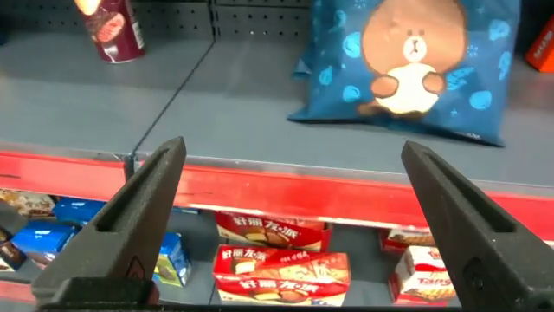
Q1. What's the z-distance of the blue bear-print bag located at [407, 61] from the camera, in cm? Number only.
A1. 24.0

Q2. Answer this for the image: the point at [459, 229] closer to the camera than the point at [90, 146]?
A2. yes

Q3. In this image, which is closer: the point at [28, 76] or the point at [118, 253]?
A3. point at [118, 253]

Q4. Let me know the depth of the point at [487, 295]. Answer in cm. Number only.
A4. 7.3

